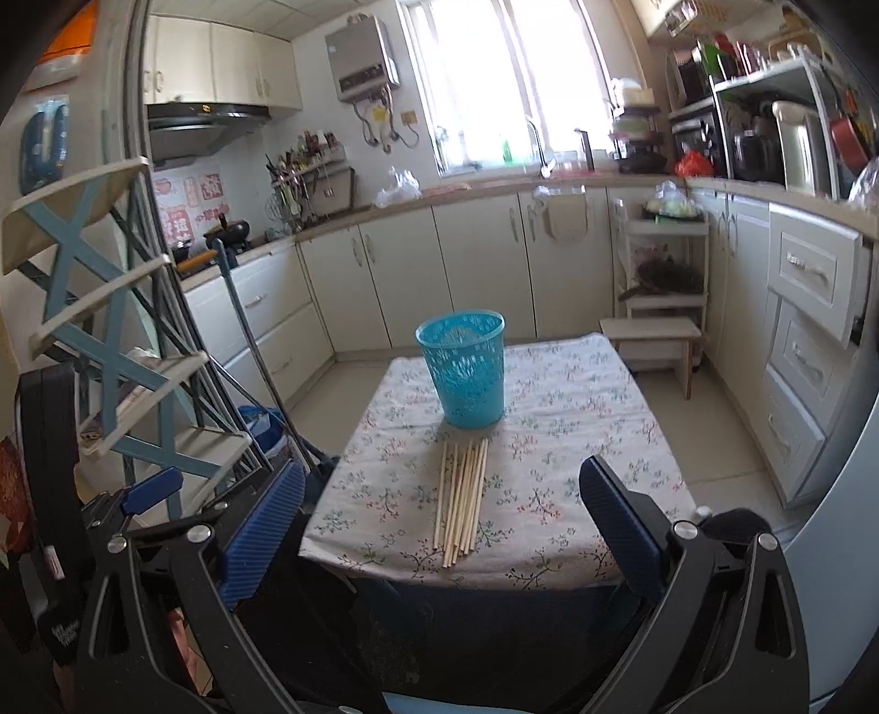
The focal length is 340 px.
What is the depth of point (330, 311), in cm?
175.6
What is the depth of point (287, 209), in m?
1.853
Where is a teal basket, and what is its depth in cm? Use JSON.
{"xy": [462, 345], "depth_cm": 46.0}
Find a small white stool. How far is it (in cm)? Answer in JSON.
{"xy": [618, 330], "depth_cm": 106.7}
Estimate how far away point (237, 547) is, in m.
0.064
